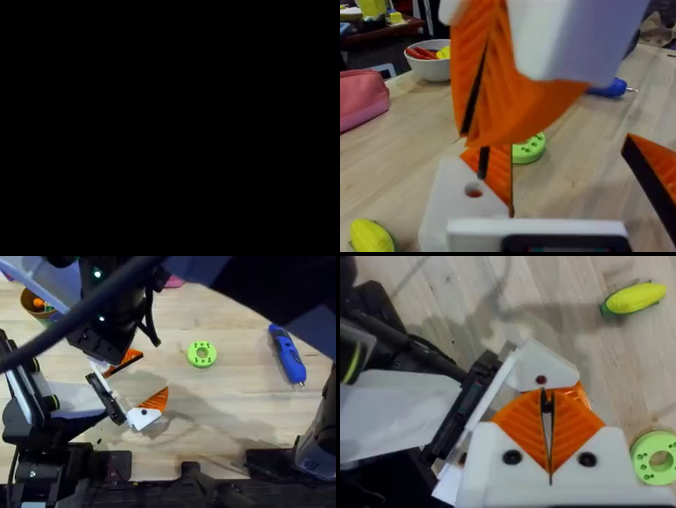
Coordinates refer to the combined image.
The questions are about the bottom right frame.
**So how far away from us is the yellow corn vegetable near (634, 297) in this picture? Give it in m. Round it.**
roughly 0.36 meters

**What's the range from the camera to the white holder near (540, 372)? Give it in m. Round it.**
roughly 0.22 meters

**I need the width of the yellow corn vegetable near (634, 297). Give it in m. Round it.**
roughly 0.04 meters

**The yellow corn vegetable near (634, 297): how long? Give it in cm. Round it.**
roughly 9 centimeters

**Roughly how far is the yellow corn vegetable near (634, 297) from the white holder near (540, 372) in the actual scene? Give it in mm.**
roughly 213 millimeters

